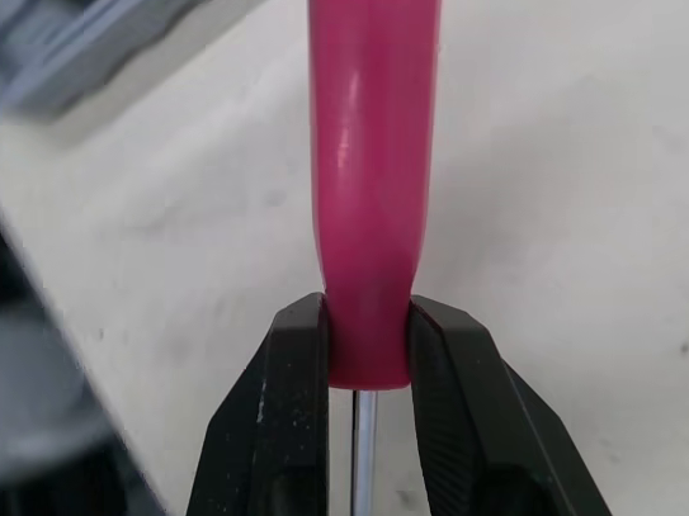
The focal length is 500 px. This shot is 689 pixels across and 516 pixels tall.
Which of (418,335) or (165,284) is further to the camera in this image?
(165,284)

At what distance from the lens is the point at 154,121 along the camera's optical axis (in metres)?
0.158

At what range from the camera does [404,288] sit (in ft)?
0.298

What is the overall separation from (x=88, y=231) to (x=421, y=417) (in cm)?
13.3

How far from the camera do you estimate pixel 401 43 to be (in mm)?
79

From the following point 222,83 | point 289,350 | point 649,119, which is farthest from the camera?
point 222,83

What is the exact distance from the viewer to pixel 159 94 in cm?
15.8

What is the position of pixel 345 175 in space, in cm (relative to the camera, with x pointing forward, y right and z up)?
(8.4, 0.0, 1.4)

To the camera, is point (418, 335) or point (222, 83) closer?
point (418, 335)

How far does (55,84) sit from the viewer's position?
150 mm

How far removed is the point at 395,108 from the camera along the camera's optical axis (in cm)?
8.1

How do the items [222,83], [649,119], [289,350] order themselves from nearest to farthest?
[289,350] < [649,119] < [222,83]

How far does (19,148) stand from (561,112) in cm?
17.3

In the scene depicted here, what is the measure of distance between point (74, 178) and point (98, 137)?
0.016 m

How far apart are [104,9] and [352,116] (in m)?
0.101

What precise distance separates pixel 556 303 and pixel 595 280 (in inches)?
0.47

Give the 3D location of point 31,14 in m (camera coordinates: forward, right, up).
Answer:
(0.157, -0.101, 0.079)

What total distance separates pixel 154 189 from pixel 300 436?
123 millimetres

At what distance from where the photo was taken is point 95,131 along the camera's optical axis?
0.162 meters

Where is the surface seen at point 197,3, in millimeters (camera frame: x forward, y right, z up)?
(149, -45, 77)

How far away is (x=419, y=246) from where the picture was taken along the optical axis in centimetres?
9.1

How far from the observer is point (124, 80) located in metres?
0.158

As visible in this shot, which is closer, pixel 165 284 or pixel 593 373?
pixel 593 373
